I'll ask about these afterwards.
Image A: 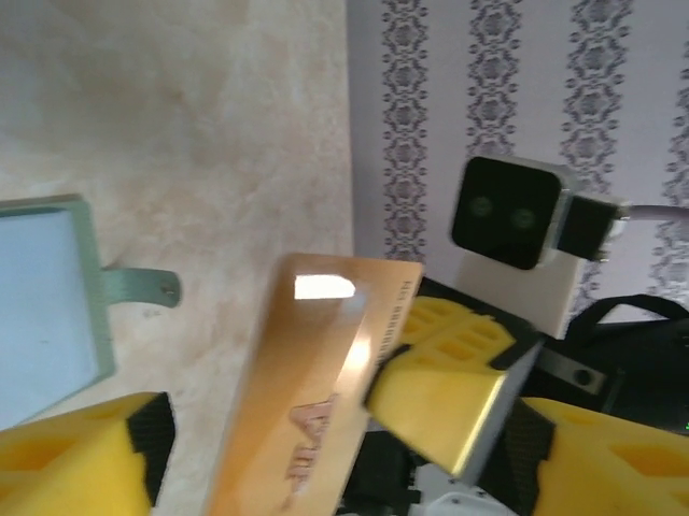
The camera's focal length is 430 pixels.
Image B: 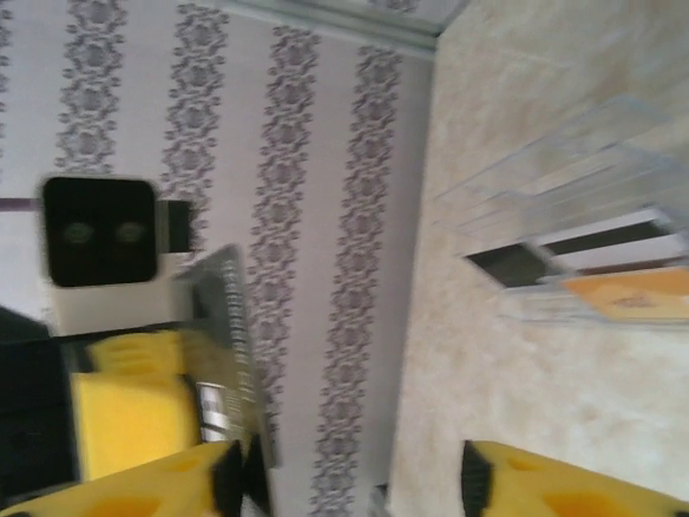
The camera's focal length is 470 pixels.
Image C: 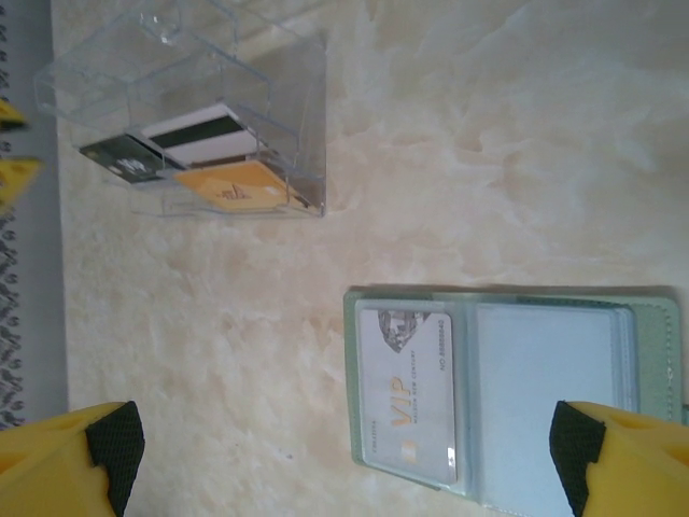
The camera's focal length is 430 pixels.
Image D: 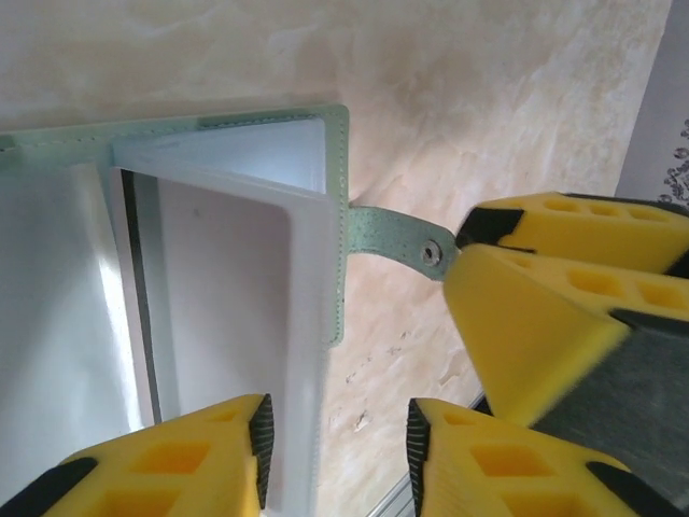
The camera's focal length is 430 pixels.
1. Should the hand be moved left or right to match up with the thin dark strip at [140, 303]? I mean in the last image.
Confirmed: left.
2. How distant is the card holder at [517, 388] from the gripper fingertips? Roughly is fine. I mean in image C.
About 123mm straight-line.
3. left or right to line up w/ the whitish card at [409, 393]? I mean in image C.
Right, no doubt.
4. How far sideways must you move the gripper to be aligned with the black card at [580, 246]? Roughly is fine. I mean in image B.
Just about 135mm to the right.
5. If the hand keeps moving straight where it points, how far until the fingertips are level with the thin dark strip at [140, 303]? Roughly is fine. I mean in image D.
Approx. 32mm.
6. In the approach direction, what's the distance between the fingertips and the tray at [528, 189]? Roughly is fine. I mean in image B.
The tray at [528, 189] is 359mm ahead.
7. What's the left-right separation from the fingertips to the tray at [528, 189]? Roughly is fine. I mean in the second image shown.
166mm to the right, approximately.
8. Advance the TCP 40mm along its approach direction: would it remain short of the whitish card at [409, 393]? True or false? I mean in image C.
True.
